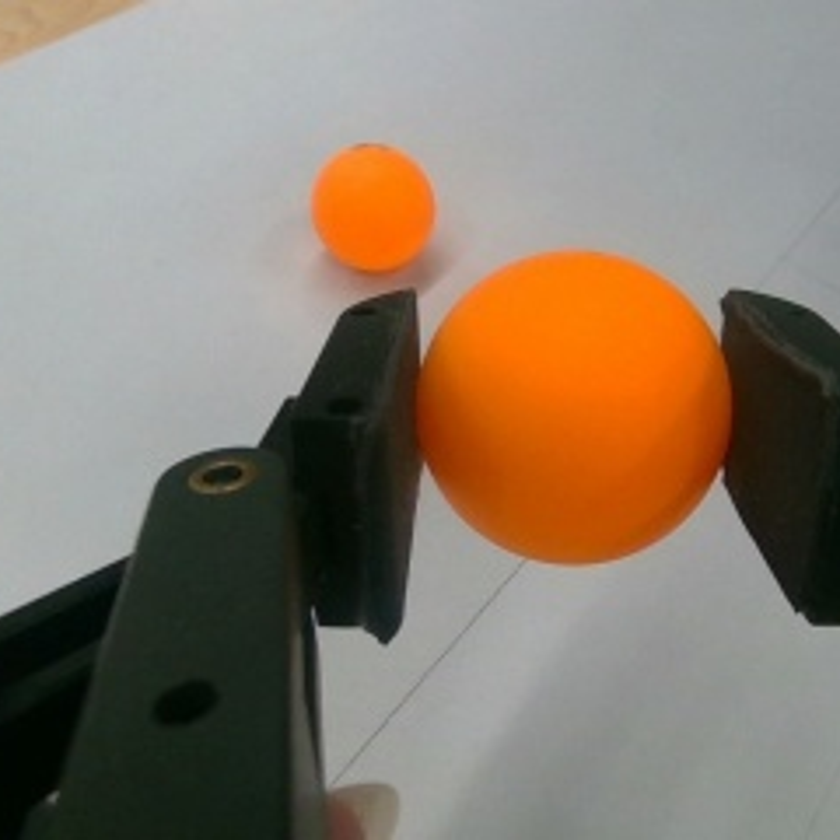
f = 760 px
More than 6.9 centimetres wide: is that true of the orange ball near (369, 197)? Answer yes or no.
no
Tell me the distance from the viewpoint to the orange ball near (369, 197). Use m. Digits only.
0.233
